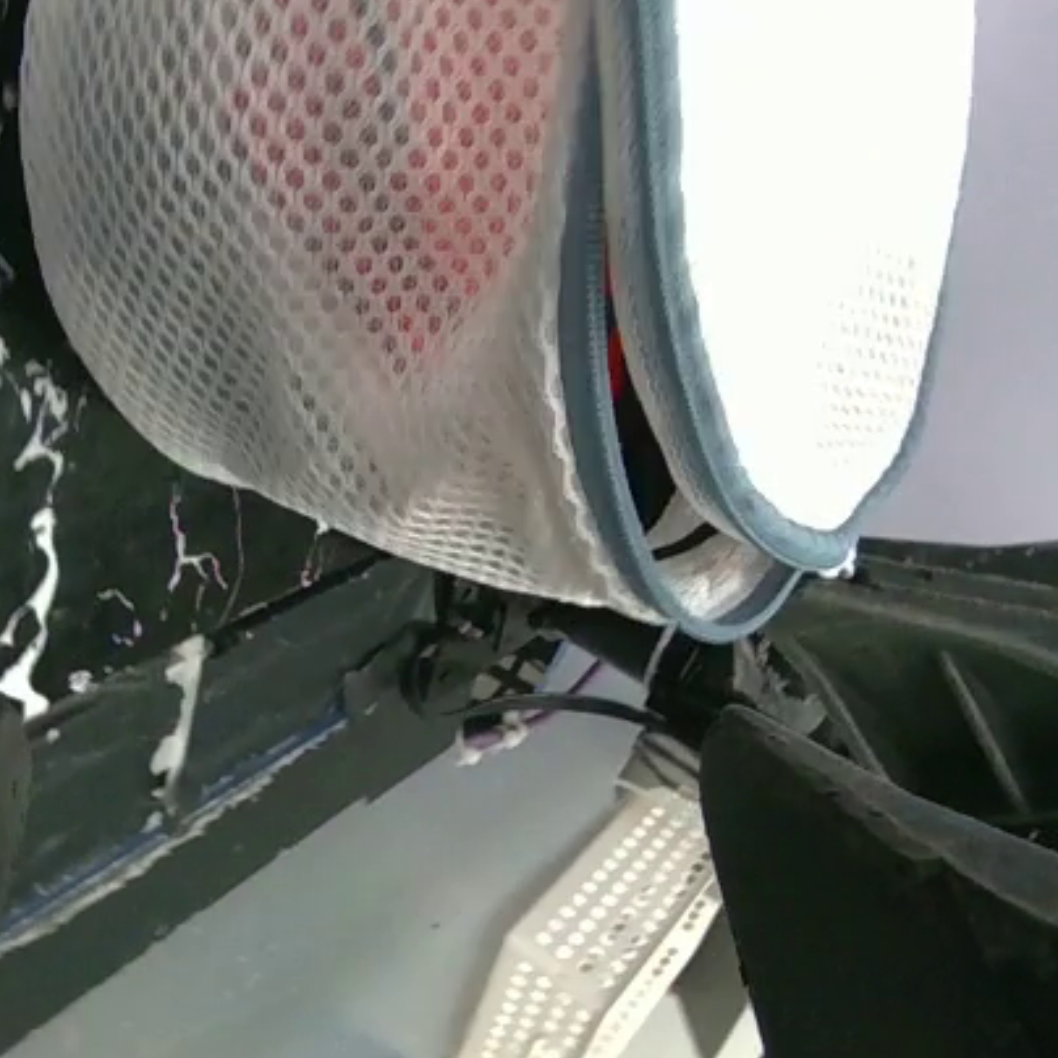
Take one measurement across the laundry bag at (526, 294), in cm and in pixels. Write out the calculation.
Actual span ≈ 15.9 cm
Edge pixels: (51, 294), (936, 294)
Span in pixels = 936 - 51 = 885 px
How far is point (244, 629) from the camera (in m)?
0.335
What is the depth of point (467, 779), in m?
0.555
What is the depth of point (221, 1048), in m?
0.477
